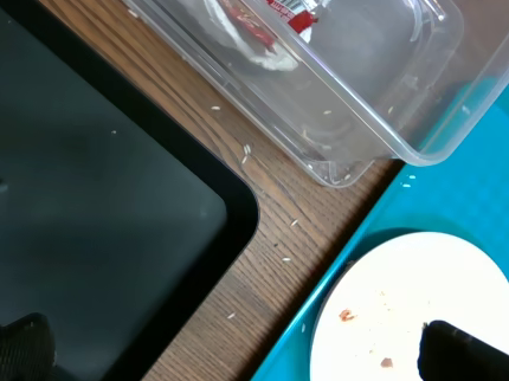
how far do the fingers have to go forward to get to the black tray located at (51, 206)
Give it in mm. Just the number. 142
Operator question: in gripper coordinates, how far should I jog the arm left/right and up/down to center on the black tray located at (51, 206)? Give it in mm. left: 116 / down: 37
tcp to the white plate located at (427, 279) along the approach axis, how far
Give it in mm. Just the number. 171
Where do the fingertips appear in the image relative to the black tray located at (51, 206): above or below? below
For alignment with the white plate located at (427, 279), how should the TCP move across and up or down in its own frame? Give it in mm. right: 149 / down: 116
